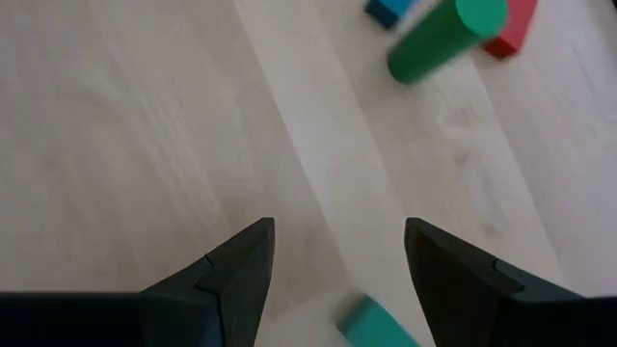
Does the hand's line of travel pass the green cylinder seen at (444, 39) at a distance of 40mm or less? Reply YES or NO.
NO
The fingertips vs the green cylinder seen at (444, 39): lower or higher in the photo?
lower
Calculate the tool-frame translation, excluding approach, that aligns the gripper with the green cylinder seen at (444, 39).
right by 53mm, up by 64mm
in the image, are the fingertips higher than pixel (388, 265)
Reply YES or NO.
YES
